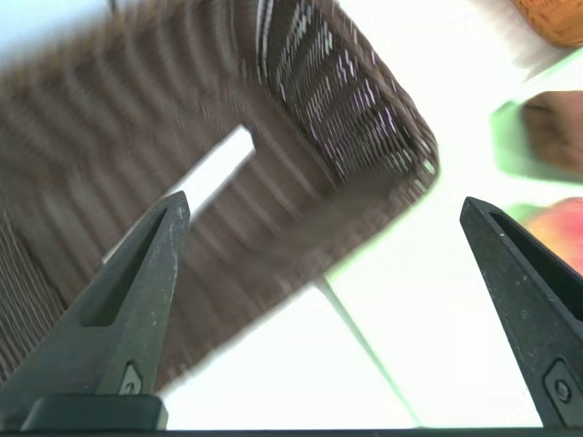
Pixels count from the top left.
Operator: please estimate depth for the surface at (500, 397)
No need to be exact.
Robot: 316 millimeters
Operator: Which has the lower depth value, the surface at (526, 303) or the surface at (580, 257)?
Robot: the surface at (526, 303)
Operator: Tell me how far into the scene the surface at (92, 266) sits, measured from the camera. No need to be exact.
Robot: 282 millimeters
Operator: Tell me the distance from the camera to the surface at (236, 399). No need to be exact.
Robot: 293 millimeters
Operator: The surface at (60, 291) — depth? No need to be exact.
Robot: 275 millimeters
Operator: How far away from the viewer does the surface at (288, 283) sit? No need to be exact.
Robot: 214 millimeters
